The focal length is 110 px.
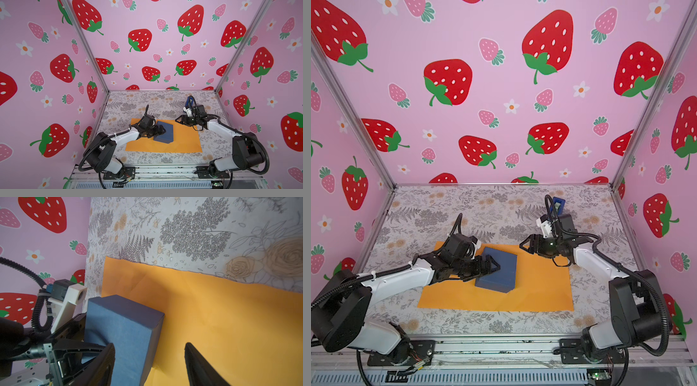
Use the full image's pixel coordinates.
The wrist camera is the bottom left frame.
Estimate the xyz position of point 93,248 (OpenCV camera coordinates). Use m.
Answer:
(-0.277, -0.187, 0.524)

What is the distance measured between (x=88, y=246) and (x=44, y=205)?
23.9 cm

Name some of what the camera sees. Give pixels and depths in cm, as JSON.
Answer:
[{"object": "box", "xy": [124, 328], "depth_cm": 17.1}]

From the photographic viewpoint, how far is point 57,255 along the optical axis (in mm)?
571

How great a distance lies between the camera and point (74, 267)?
633mm

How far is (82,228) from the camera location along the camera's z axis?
622mm

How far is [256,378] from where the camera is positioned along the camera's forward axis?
0.124 meters

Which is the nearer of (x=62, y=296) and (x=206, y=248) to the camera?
(x=206, y=248)

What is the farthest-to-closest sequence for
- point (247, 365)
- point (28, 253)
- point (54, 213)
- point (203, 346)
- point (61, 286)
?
point (54, 213) → point (28, 253) → point (61, 286) → point (203, 346) → point (247, 365)

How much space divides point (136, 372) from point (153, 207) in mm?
311

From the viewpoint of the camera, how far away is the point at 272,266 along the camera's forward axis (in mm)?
117

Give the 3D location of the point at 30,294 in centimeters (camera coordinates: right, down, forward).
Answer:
(-59.9, 2.6, 52.9)

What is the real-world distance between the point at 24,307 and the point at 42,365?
349 millimetres

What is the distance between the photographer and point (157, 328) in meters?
0.177

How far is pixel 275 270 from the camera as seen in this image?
11.5 cm

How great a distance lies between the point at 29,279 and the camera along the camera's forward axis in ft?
1.699

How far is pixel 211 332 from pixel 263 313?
0.062 m

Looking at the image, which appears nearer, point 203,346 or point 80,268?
point 203,346
